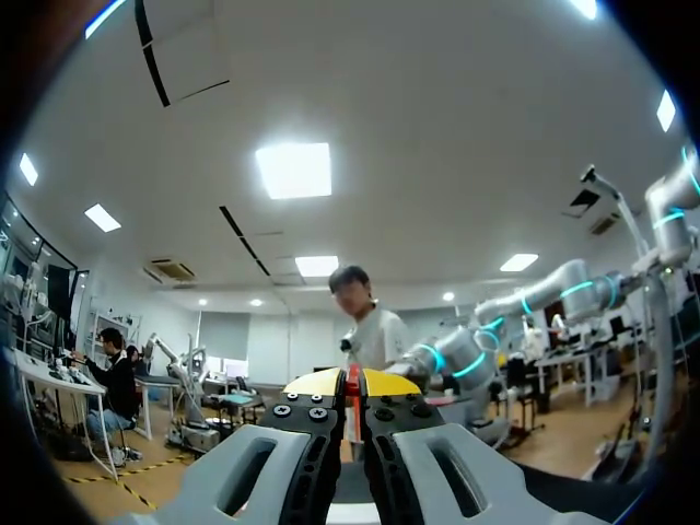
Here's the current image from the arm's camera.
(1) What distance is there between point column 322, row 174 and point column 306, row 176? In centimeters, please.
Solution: approx. 13.1 cm
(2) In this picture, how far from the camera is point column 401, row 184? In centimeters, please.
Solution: approx. 202.5 cm
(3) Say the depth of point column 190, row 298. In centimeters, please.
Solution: approx. 399.5 cm
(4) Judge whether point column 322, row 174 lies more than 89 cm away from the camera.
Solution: yes
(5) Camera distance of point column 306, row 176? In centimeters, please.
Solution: approx. 180.7 cm
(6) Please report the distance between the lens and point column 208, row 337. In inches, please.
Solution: approx. 185.7 in
